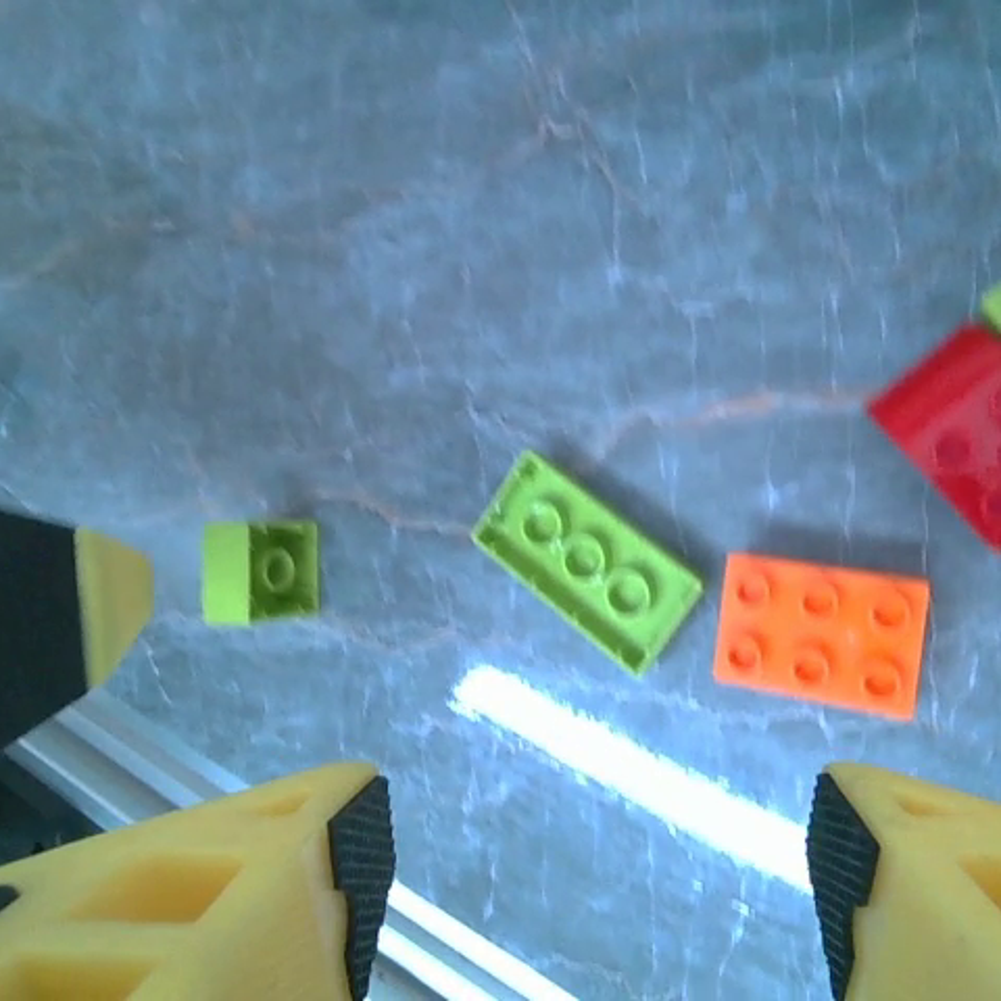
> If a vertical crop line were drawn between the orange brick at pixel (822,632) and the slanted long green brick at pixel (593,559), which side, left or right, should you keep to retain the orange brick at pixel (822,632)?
Right.
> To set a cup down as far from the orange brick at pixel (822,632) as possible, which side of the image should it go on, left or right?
Left.
